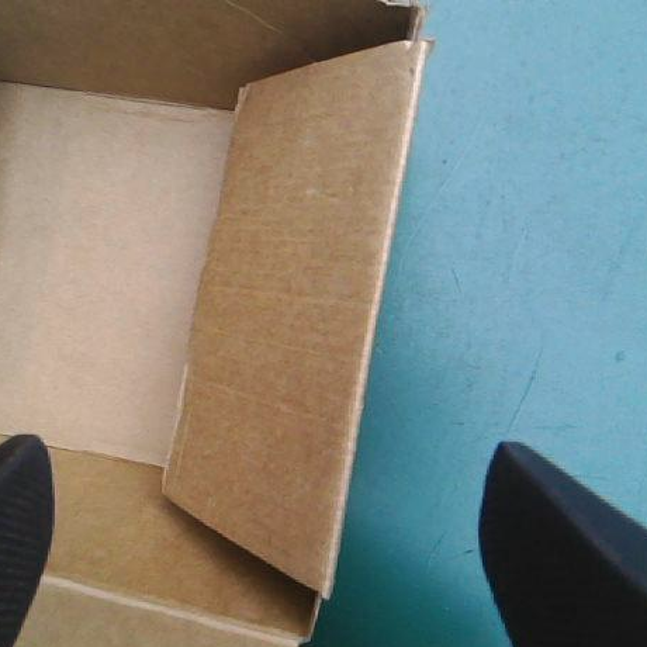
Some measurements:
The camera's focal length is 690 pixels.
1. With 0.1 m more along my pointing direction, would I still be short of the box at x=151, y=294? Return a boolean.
true
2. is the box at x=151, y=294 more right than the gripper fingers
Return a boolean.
false
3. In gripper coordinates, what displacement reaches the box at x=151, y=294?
left 0.054 m, down 0.041 m, forward 0.213 m
